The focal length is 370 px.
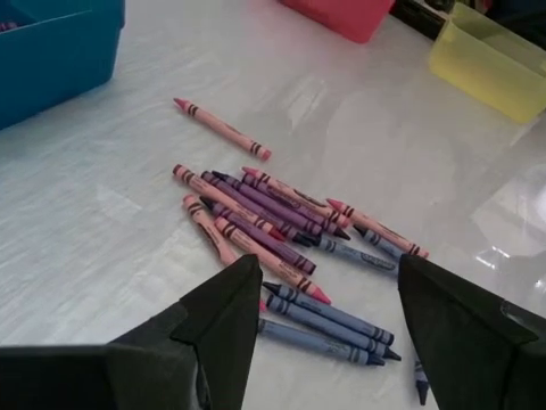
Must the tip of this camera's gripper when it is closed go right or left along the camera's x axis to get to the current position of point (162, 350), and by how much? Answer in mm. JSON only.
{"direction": "left", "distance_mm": 34}

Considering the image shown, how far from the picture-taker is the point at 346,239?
272 millimetres

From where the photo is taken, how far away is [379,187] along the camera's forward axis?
32.7cm

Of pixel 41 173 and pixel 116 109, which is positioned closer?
pixel 41 173

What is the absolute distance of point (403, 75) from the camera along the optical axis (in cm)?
49.2

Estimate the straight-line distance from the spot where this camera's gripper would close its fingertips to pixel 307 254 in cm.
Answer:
14.8

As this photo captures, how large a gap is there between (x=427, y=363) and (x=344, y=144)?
0.934ft

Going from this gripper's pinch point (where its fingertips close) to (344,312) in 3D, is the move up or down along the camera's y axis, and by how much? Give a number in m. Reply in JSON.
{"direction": "down", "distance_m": 0.046}

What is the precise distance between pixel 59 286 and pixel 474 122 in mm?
492

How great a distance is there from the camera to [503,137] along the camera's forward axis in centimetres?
47.2

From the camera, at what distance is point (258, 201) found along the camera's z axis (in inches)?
10.24

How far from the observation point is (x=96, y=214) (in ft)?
0.75

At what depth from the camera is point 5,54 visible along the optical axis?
8.25 inches

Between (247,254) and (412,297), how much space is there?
5.93 inches

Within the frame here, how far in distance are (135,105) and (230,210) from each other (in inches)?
4.83

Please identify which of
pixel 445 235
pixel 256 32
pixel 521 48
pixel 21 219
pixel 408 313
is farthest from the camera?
pixel 521 48

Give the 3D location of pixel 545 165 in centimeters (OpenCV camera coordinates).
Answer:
(36.0, -5.2, 46.2)

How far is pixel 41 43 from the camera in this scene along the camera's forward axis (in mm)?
224

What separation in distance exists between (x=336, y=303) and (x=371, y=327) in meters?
0.03

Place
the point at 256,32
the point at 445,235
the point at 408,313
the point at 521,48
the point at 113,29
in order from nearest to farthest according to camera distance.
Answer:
the point at 408,313 → the point at 113,29 → the point at 445,235 → the point at 256,32 → the point at 521,48

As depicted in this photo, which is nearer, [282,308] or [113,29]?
[282,308]

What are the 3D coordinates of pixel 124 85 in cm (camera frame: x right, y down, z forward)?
(-11.9, -9.6, 30.6)

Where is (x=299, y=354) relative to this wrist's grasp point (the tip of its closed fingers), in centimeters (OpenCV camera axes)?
(-0.1, 6.6, 10.2)

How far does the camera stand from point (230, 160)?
29.1 centimetres

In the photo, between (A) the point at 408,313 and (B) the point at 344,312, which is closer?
(A) the point at 408,313

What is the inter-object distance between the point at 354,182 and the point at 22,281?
24.3cm

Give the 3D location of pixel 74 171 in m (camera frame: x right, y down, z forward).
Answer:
(-0.125, -0.021, 0.240)
